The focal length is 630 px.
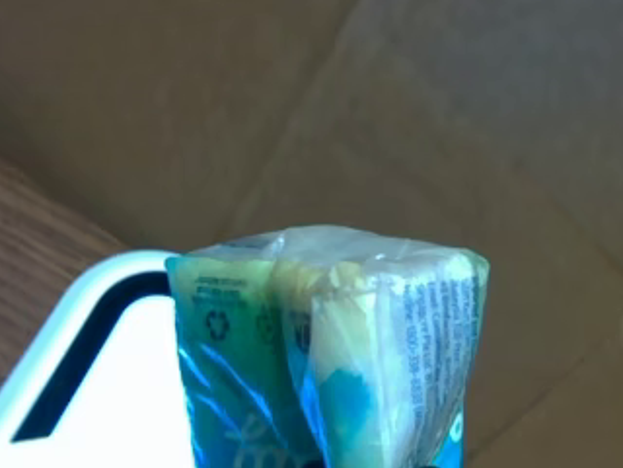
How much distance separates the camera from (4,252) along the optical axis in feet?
0.84

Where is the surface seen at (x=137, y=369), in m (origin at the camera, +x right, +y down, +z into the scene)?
(-0.039, 0.031, 0.150)

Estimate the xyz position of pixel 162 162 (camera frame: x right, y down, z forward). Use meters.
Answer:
(-0.060, -0.029, 0.272)

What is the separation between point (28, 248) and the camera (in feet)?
0.85

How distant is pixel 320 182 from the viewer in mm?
245

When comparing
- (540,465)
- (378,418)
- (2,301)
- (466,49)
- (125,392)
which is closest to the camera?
(378,418)

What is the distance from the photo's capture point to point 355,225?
0.25 metres

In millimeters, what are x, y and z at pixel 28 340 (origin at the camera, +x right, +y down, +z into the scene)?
(-98, 38, 233)

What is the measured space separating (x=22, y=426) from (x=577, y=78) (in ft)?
0.58

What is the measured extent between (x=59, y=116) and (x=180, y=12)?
79mm

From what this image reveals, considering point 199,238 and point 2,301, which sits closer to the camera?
point 2,301

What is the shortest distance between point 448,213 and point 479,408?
0.09 meters

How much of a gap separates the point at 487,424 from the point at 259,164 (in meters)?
0.15

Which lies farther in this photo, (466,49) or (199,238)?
(199,238)

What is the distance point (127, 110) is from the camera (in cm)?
26.7

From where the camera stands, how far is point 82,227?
28.1 centimetres

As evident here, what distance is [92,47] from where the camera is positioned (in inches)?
10.28

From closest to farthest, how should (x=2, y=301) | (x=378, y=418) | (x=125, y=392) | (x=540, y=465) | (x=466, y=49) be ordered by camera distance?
(x=378, y=418) → (x=125, y=392) → (x=466, y=49) → (x=2, y=301) → (x=540, y=465)

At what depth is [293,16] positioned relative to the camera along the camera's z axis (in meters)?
0.22

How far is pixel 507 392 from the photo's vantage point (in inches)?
9.97

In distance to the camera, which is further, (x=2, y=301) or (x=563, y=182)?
(x=2, y=301)

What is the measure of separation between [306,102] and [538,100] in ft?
0.27

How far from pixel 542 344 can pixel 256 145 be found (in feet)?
0.45
